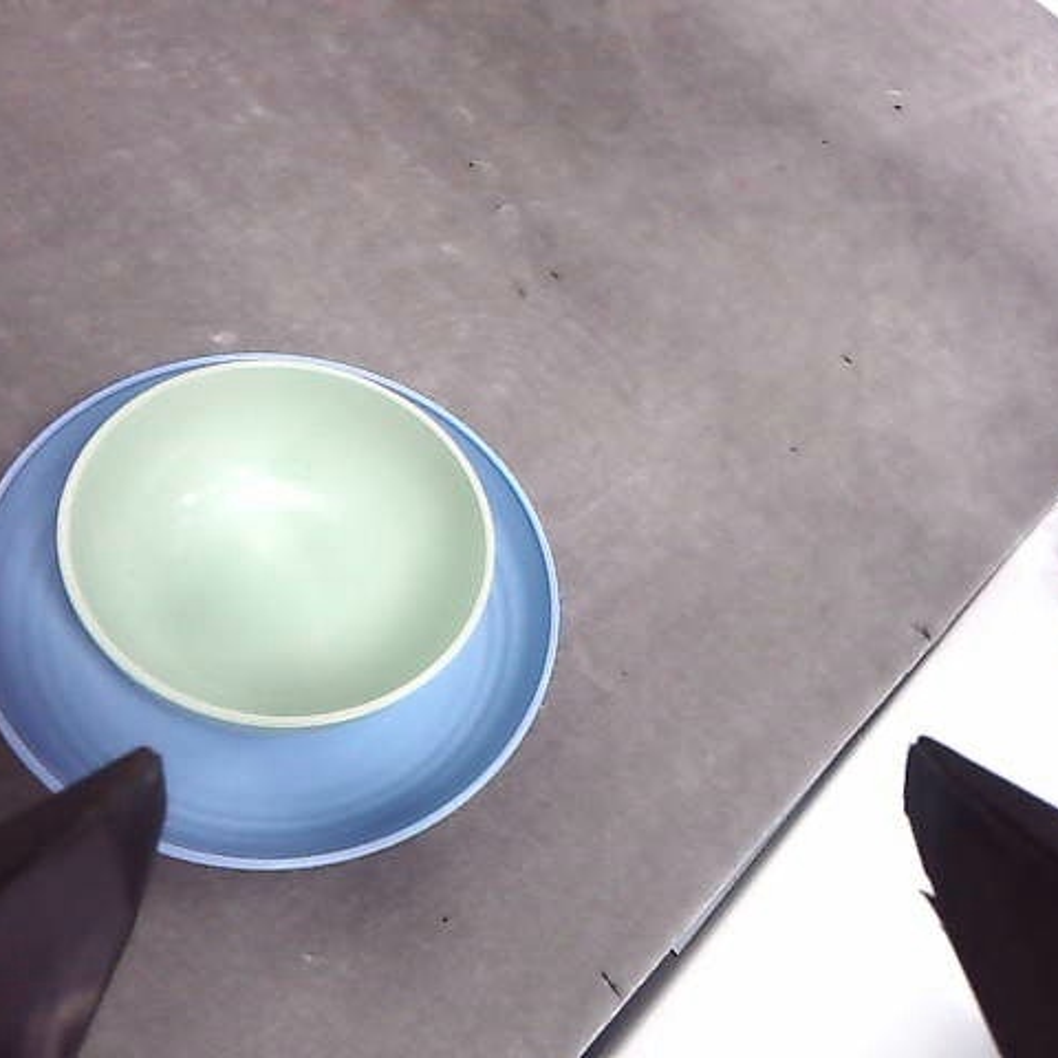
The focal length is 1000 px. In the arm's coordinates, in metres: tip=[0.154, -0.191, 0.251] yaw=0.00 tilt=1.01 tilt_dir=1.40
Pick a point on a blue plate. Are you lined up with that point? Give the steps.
Blue plate: pixel (503, 664)
Spot straight below the gripper: below the image
Error right in the image ≈ 0.042 m
Error up in the image ≈ 0.131 m
Image right, in the arm's axes = (cos(yaw), sin(yaw)) = (cos(0.00), sin(0.00)) = (1.000, 0.000)
Image up, in the arm's axes = (-sin(yaw), cos(yaw)) = (0.000, 1.000)
Move = error right * image right + error up * image up = 0.042 * (1.000, 0.000) + 0.131 * (0.000, 1.000) = (0.042, 0.131) m
New position = tip + move = (0.154, -0.191) + (0.042, 0.131) = (0.196, -0.060) m
Distance to move = sqrt(0.042^2 + 0.131^2) = 0.138 m
Lined up (within 0.02 m)? 0.138 >= 0.02, so no
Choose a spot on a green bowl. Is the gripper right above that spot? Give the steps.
Green bowl: pixel (274, 541)
Spot straight below the gripper: below the image
Error right in the image ≈ -0.048 m
Error up in the image ≈ 0.173 m
Image right, in the arm's axes = (cos(yaw), sin(yaw)) = (cos(0.00), sin(0.00)) = (1.000, 0.000)
Image up, in the arm's axes = (-sin(yaw), cos(yaw)) = (0.000, 1.000)
Move = error right * image right + error up * image up = -0.048 * (1.000, 0.000) + 0.173 * (0.000, 1.000) = (-0.048, 0.173) m
New position = tip + move = (0.154, -0.191) + (-0.048, 0.173) = (0.106, -0.018) m
Distance to move = sqrt((-0.048)^2 + 0.173^2) = 0.180 m
Lined up (within 0.02 m)? 0.180 >= 0.02, so no
